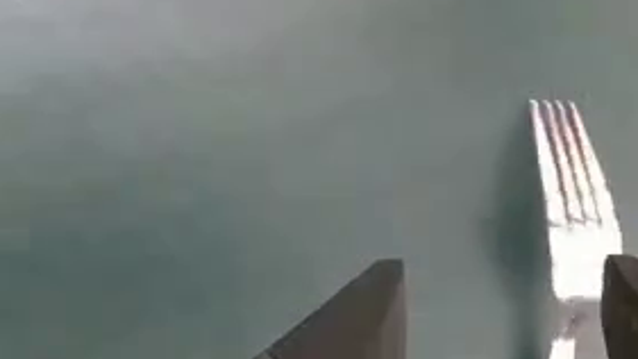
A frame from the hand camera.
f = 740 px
**Can you tell how far the surface at (498, 180) is from the camera?**
23.4cm.

**How far away from the viewer does the surface at (64, 173) sit?**
19.1cm.

**What's the camera depth reading for the surface at (35, 319)?**
19.1cm.

**From the camera, how far is the surface at (137, 305)?**
19.9cm.

**For the log: distance between the surface at (498, 180) and the surface at (355, 82)?**
5.8cm.

**what depth is the surface at (30, 37) at**
18.6cm.

**Are the camera and the surface at (57, 171) separated by more than 30cm?**
No.

**How far away from the viewer does the surface at (355, 82) sit?**
21.5cm.

